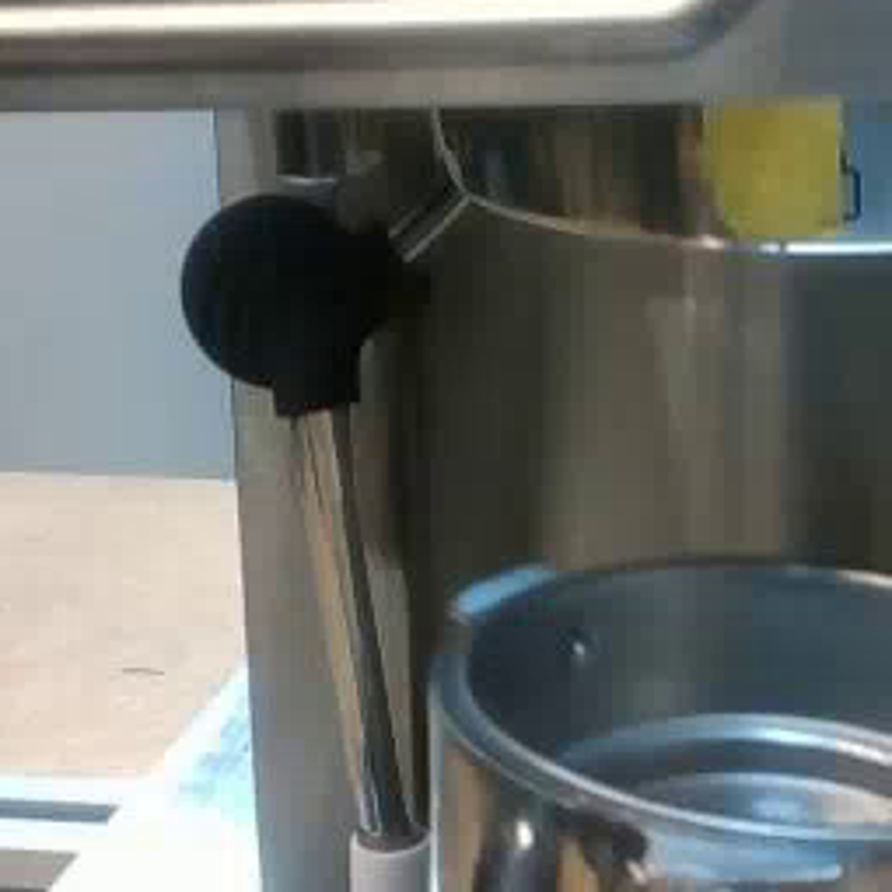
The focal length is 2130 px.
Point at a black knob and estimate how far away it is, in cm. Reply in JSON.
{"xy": [288, 292], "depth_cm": 29.3}
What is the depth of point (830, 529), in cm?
30.3
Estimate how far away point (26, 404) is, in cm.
112.0
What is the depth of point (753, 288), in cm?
29.5
